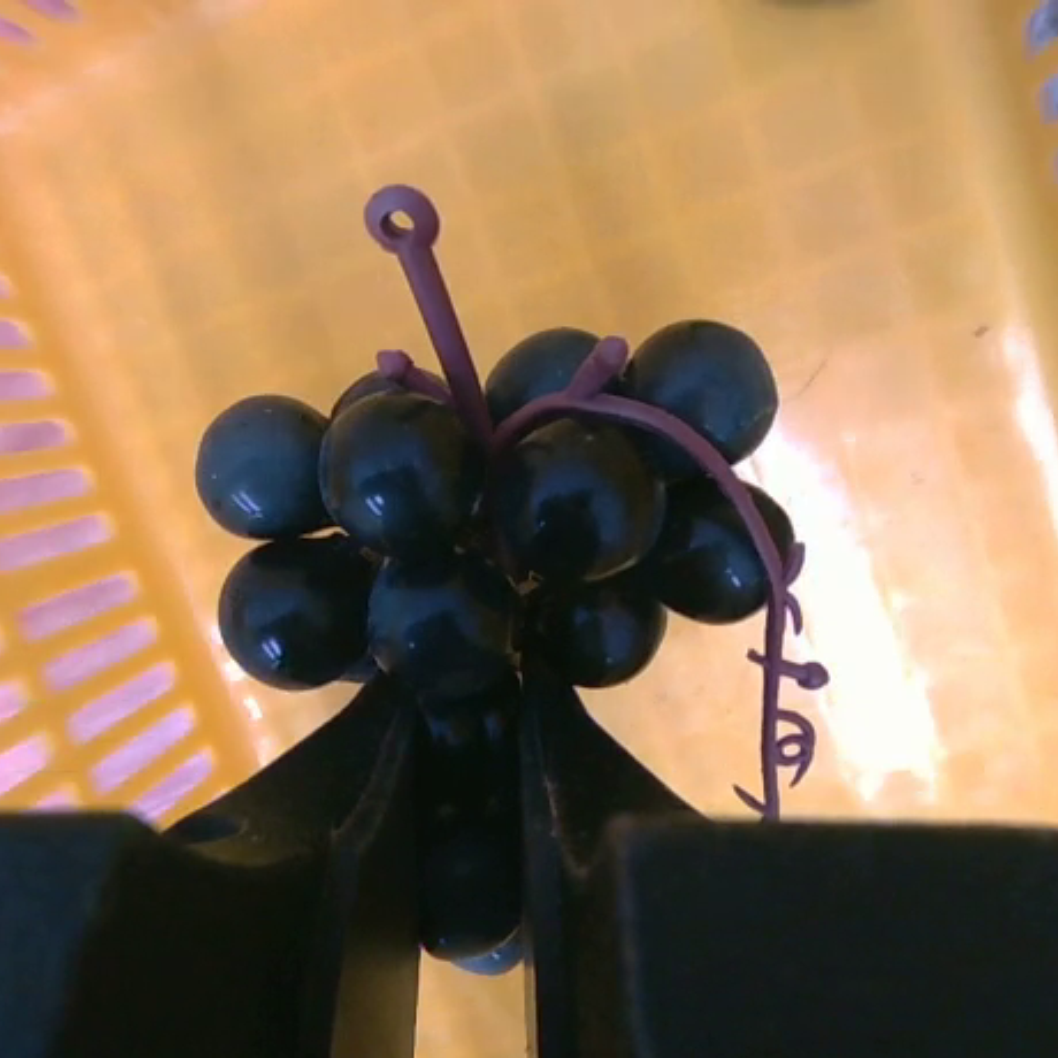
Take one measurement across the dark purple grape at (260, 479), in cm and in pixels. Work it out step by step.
True size ≈ 2.0 cm
Edges: (259, 396), (262, 536)
Apparent size = √((262 - 259)² + (536 - 396)²) = 140 px
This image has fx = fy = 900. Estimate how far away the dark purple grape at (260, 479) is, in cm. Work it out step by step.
Depth = focal length · true size / apparent size = 900 · 2.0 / 140 = 12.9 cm
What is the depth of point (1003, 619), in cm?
23.4
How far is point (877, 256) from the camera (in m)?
0.220
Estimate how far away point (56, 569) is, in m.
0.236
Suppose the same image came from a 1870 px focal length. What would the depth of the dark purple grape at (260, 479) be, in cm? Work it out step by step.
Depth = focal length · true size / apparent size = 1870 · 2.0 / 140 = 26.7 cm
